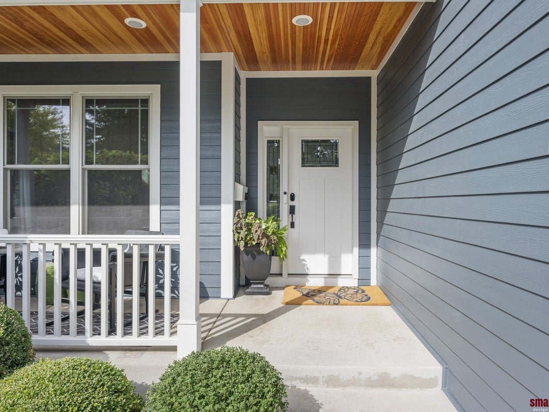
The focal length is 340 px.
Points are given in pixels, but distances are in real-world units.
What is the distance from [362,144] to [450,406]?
2888 millimetres

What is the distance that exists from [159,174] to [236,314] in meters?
1.71

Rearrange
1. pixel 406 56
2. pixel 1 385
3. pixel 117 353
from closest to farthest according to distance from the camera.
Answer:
1. pixel 1 385
2. pixel 117 353
3. pixel 406 56

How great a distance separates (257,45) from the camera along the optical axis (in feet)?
11.0

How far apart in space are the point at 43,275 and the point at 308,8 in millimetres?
2806

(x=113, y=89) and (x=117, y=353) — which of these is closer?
(x=117, y=353)

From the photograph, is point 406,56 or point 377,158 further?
point 377,158

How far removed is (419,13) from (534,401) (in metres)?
2.62

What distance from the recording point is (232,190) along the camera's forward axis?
3592 millimetres

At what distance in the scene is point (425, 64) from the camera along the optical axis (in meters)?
2.45

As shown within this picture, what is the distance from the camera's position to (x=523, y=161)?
1349 millimetres

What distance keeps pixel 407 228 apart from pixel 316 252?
1.61m

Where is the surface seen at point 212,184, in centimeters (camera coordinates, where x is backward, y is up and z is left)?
(-361, 23, 66)

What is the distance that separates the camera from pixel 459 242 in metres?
1.89

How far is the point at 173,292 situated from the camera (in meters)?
3.74

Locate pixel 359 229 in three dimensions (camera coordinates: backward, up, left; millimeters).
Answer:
(-4056, -284, -1032)

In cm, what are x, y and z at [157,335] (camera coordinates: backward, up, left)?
(-257, -98, 88)

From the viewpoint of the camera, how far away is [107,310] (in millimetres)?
2435

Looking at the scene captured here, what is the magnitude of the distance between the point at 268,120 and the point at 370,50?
1388mm

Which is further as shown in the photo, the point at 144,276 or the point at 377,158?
the point at 377,158

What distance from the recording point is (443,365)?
2041mm

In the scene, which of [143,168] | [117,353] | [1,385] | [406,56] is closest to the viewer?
[1,385]

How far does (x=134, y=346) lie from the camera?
2.44 metres
